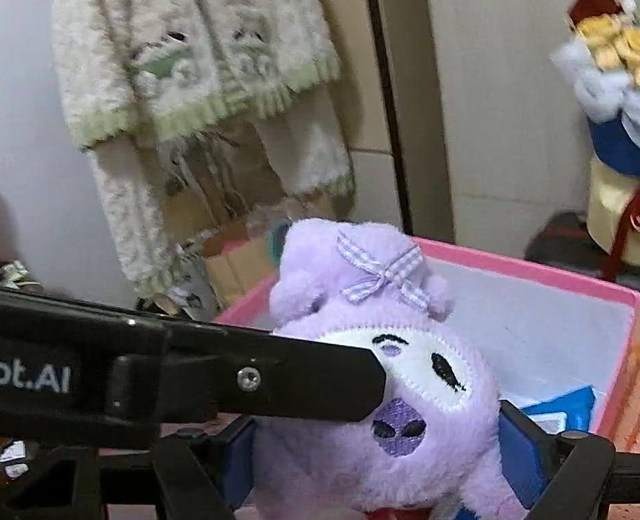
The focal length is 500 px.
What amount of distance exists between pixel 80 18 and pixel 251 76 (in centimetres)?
36.0

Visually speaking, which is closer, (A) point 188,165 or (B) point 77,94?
(B) point 77,94

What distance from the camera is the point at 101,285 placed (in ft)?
4.979

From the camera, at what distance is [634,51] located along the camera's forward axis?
1.493ft

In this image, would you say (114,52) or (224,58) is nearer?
(114,52)

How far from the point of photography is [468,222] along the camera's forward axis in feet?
3.249

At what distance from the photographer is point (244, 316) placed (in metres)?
0.297

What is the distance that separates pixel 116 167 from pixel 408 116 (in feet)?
2.089

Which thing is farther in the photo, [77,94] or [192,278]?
[192,278]

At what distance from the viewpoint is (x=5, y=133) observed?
3.860ft

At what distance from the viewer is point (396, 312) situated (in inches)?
5.45

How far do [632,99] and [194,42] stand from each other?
2.348 feet

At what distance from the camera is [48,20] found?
1165 mm

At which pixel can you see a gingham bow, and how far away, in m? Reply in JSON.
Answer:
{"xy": [382, 273], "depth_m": 0.144}

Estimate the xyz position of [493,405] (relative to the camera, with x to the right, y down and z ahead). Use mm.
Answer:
(46, 39, 127)

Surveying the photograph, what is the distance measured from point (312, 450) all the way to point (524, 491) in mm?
54

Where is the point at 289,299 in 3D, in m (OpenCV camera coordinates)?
(-0.009, 0.011, 0.145)

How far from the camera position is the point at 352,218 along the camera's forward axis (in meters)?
1.337
